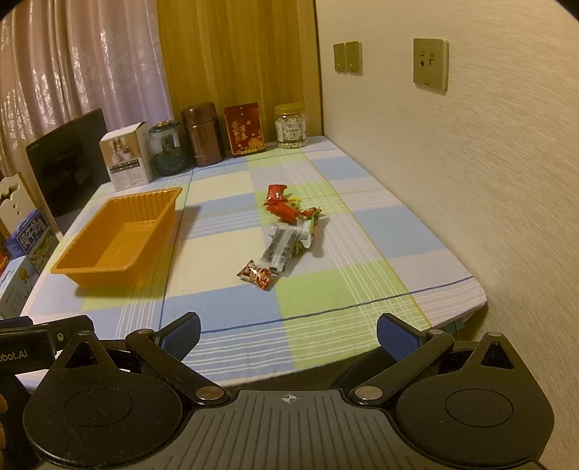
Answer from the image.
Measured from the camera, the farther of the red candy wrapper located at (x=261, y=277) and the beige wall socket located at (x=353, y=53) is the beige wall socket.
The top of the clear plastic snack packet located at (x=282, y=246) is 33 mm above the work surface.
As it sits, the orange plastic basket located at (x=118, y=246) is 66 mm tall.
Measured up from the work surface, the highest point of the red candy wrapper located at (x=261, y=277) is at 18 mm.
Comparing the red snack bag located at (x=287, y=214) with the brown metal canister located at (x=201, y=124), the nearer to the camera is the red snack bag.
